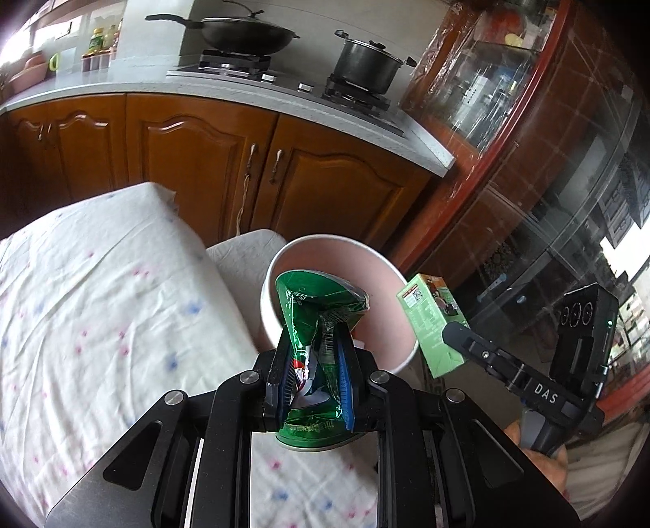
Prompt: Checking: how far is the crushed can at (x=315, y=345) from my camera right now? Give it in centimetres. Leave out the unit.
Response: 9.0

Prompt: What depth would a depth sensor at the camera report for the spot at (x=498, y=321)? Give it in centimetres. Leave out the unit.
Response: 88.7

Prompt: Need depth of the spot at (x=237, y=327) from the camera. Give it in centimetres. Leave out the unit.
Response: 23.8

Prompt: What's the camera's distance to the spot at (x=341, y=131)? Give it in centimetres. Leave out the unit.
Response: 54.3

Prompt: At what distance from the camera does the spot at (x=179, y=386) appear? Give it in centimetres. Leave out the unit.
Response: 17.7

